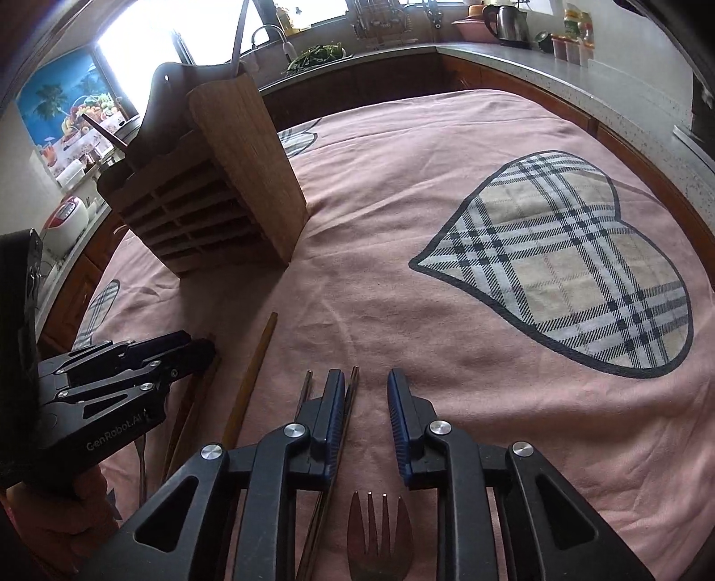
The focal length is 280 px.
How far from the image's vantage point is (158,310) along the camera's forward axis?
212mm

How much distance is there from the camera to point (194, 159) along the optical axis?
4.66 inches

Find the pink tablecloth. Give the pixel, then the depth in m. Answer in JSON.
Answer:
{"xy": [447, 224], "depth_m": 0.171}

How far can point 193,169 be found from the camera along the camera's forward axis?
12.4 cm

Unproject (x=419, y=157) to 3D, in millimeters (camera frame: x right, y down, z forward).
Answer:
(52, -140, 227)

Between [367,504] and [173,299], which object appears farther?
[173,299]

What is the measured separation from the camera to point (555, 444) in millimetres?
85

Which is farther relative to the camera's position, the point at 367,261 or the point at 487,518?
the point at 367,261

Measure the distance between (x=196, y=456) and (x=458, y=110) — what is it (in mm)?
418

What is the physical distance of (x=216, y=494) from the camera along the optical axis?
5.0 cm

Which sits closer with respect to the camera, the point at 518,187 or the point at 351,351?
the point at 351,351

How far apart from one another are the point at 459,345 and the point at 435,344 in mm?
12

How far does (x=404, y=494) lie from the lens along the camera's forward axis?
0.094m

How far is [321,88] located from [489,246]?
45.91 inches

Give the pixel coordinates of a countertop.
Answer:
[562, 73]

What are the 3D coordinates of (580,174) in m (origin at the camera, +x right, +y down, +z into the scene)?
(0.181, -0.110, 0.155)

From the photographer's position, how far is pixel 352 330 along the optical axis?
147mm

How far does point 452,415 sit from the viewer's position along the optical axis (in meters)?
0.108

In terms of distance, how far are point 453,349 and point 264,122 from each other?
0.182 metres
